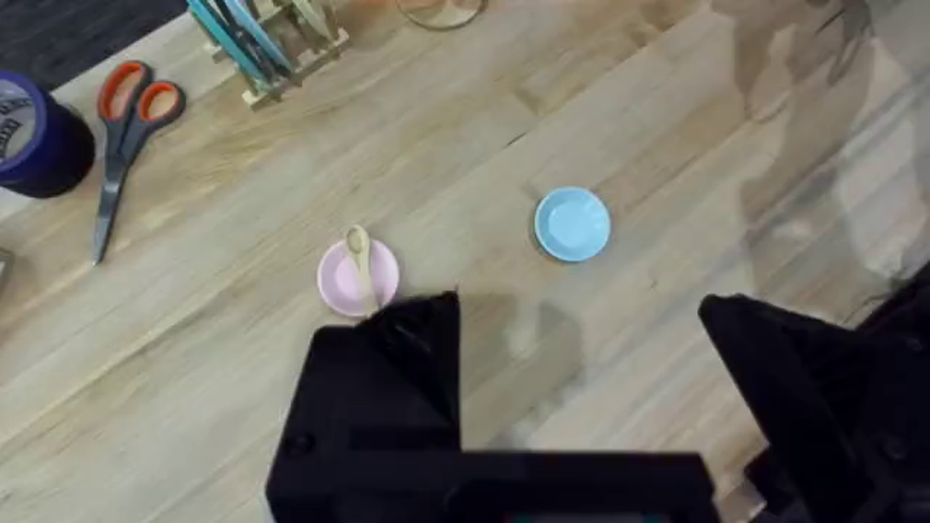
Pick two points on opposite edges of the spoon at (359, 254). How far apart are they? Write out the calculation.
Actual span ≈ 8.1 cm
Endpoints: (356, 225), (366, 306)
Span in the image = √((366 - 356)² + (306 - 225)²) = 82 px
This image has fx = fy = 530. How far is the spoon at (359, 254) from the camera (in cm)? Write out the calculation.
Distance = focal length · actual span / span in the image = 530 · 8.1 / 82 = 52.4 cm
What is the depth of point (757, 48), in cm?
60.6
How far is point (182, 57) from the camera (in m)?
0.552
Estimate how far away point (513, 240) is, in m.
0.550
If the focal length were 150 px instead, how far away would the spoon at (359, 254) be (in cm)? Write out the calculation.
Distance = focal length · actual span / span in the image = 150 · 8.1 / 82 = 14.8 cm
